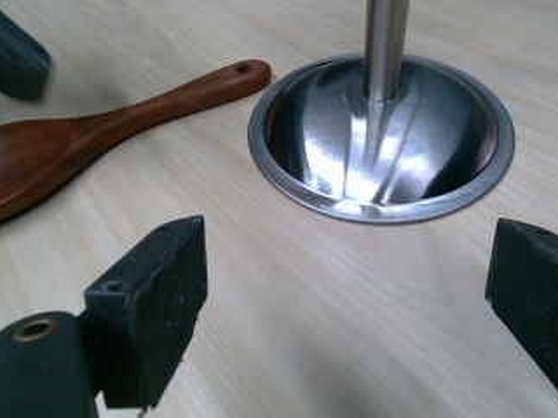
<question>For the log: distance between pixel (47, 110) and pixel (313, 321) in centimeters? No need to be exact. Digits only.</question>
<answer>23</answer>
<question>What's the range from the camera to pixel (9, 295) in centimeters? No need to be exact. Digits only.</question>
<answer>17</answer>
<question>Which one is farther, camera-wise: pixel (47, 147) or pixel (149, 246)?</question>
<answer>pixel (47, 147)</answer>
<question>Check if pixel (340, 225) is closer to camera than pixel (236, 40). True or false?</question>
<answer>true</answer>
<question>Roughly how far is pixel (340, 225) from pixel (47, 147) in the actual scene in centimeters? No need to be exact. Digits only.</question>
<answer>16</answer>
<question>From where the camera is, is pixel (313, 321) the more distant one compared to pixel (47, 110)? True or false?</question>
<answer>false</answer>
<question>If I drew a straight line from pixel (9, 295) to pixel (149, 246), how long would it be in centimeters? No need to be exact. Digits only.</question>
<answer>14</answer>
